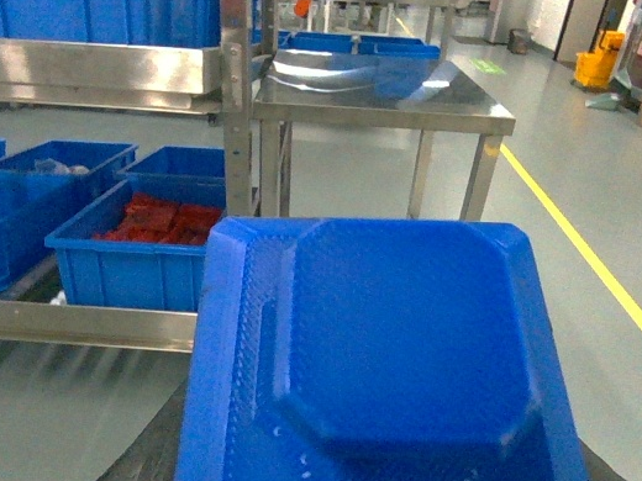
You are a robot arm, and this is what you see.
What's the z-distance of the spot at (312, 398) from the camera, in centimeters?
Its depth is about 6.1 centimeters.
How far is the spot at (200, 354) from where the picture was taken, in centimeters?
Approximately 6.7 centimeters.
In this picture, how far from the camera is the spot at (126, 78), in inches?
Around 31.5 inches.
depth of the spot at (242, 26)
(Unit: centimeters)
The spot at (242, 26) sits about 89.2 centimeters away.
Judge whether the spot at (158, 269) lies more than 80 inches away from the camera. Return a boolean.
False
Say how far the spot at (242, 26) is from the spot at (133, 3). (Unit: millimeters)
About 195 millimeters apart.
